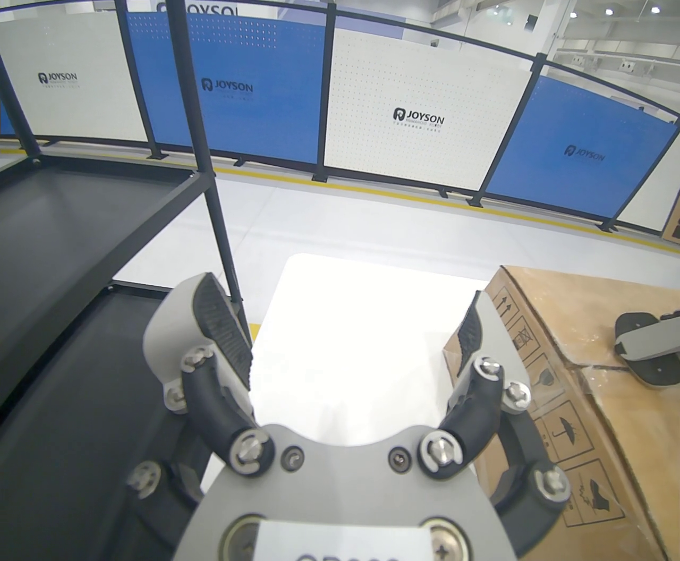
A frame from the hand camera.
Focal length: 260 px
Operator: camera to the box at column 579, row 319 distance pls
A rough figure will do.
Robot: Somewhere near 205 millimeters.
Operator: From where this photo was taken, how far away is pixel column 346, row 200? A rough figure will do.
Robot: Its depth is about 2089 millimeters.
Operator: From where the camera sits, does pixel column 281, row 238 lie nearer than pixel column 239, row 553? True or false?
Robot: false
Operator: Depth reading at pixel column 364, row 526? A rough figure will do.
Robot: Its depth is about 44 millimeters.
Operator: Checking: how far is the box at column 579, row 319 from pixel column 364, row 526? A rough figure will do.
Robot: Roughly 253 millimeters in a straight line.
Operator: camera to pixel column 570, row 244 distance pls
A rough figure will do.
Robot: 2109 millimeters or so.
